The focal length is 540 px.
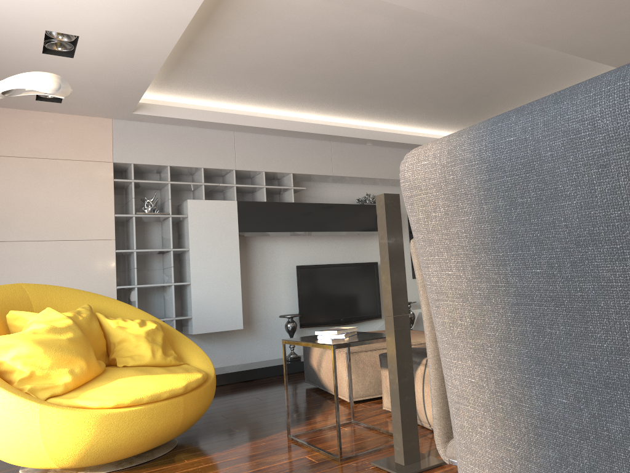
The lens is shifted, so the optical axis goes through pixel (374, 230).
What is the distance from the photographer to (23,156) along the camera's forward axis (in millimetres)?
4482

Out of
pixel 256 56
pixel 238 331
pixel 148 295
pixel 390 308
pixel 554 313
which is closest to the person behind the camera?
pixel 554 313

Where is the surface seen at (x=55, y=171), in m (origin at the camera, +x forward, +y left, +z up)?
(4.60, 2.71, 0.51)

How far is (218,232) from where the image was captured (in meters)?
5.32

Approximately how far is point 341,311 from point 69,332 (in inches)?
143

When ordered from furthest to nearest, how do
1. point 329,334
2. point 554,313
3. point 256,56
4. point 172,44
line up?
1. point 256,56
2. point 172,44
3. point 329,334
4. point 554,313

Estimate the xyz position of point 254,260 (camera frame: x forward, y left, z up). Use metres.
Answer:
(5.90, 1.31, -0.32)

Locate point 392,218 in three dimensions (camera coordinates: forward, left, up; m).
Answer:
(2.58, -0.08, 0.06)

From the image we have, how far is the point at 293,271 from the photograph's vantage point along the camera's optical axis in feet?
20.2

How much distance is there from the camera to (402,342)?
2.53 m

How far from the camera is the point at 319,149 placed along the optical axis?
6088mm

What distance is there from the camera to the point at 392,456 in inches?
102

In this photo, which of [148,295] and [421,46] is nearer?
[421,46]

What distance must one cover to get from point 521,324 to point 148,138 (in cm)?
524

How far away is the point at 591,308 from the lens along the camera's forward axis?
14.0 inches

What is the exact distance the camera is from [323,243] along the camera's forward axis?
252 inches

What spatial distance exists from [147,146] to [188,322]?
1.70 m

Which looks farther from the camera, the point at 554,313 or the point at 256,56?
the point at 256,56

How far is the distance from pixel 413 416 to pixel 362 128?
4354 mm

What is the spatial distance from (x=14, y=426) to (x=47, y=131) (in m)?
3.06

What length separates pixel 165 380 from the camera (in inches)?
117

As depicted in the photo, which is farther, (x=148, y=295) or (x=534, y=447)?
(x=148, y=295)

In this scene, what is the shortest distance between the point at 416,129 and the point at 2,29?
14.4 feet
